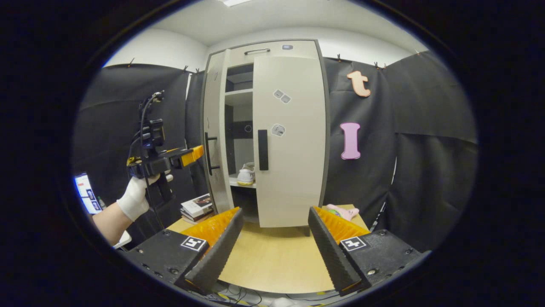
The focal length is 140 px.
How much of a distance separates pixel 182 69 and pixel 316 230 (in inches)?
61.00

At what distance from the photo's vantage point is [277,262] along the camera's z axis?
425 mm

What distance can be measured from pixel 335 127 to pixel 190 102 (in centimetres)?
129.8

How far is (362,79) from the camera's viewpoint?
2.639 ft

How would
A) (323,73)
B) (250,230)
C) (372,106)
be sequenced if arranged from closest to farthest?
(323,73) → (250,230) → (372,106)

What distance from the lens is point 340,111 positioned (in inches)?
36.18

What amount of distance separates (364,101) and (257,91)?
0.93 m

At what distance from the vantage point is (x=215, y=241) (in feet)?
0.26

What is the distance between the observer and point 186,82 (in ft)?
3.10

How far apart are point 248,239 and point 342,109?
1159mm

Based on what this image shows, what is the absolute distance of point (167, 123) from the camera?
2.794ft

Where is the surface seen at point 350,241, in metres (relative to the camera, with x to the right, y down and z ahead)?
(0.052, 0.065, 0.066)

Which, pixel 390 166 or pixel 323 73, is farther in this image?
pixel 390 166

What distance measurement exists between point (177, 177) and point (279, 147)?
1006mm

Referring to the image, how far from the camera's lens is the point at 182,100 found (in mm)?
959

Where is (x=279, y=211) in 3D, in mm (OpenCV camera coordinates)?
(27, 263, 548)

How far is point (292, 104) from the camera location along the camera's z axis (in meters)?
0.43

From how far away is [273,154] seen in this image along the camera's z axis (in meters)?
0.49

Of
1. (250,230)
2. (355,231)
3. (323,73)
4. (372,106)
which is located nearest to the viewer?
(355,231)

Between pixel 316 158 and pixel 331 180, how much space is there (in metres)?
0.67

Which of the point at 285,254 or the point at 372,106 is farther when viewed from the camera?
the point at 372,106

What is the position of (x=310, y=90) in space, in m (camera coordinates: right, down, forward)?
(0.130, -0.265, 0.419)

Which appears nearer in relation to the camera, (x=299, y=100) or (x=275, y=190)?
(x=299, y=100)
